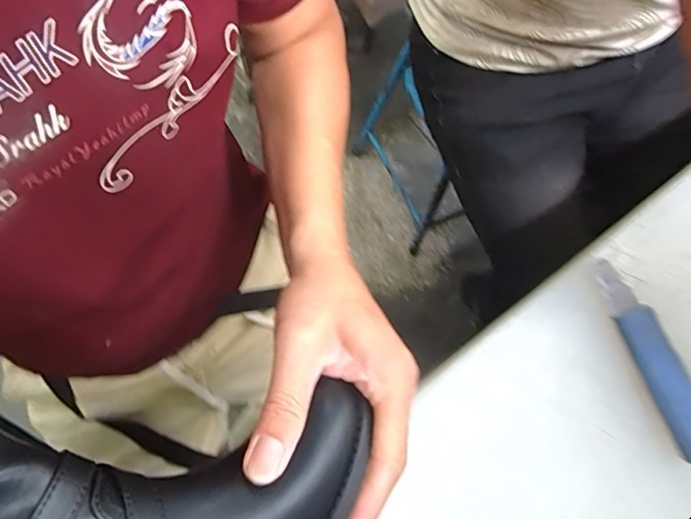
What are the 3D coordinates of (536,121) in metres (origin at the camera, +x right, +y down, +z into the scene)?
(0.240, -0.174, 0.591)

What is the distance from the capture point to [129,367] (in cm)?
41.9

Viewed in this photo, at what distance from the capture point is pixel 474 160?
61.3 cm

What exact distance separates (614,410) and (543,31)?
0.412m

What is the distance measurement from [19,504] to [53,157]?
5.92 inches

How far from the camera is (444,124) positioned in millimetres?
641

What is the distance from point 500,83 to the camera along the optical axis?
1.935ft

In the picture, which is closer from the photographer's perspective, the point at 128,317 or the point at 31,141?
the point at 31,141

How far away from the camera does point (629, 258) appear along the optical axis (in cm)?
39.1

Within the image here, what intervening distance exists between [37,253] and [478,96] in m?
0.548

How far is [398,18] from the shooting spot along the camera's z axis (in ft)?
4.463

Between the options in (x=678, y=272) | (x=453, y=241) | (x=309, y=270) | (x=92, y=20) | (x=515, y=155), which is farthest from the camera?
(x=453, y=241)

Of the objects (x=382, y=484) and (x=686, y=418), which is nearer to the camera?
(x=382, y=484)

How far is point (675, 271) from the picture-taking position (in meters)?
0.392

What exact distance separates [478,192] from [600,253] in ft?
0.857

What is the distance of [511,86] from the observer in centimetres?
58.7

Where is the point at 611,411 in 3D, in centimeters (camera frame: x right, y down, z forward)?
(20.3, 11.7, 36.3)

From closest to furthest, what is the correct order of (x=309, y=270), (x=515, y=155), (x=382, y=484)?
(x=382, y=484), (x=309, y=270), (x=515, y=155)

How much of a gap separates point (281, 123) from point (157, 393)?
1.000 ft

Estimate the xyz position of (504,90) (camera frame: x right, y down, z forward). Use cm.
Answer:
(20.1, -21.5, 59.2)

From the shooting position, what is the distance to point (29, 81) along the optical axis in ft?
0.582

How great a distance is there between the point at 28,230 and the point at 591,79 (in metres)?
0.627

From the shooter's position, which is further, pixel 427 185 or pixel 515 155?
pixel 427 185
